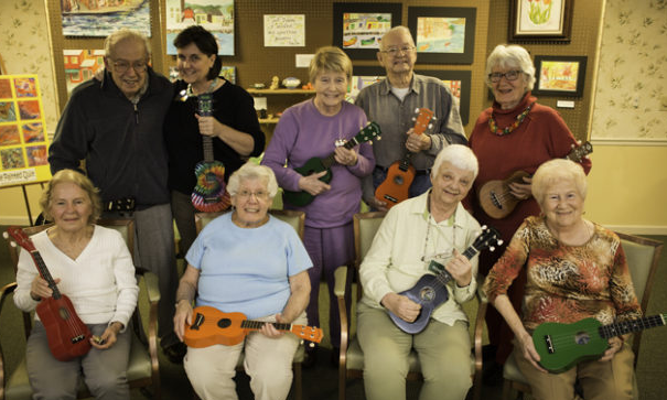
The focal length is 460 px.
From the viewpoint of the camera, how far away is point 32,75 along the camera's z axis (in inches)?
150

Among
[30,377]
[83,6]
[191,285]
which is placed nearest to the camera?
[30,377]

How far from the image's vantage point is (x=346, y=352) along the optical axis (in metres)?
1.91

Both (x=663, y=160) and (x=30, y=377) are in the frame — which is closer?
(x=30, y=377)

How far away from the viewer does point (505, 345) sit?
2.33 meters

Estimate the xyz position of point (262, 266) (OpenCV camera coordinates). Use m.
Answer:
(-0.30, 0.28, 1.98)

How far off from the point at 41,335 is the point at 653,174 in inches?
218

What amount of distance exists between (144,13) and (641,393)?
186 inches

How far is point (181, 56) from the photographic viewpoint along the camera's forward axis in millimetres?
2227

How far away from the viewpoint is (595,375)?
1.73m

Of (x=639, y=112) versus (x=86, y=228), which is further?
(x=639, y=112)

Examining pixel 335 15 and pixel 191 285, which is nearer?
pixel 191 285

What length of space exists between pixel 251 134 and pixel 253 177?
482 mm

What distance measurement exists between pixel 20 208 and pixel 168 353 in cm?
356

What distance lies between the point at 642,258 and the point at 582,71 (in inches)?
123

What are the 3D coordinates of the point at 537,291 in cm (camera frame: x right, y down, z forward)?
(84, 37, 190)

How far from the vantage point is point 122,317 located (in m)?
1.90

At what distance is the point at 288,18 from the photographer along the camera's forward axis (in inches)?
172

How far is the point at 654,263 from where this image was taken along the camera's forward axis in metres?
1.92

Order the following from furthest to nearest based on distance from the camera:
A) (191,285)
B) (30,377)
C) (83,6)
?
(83,6)
(191,285)
(30,377)

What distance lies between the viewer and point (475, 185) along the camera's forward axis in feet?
7.88

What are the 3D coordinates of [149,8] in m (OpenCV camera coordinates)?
(-1.71, -1.78, 4.26)

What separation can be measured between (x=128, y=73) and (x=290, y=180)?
921 millimetres
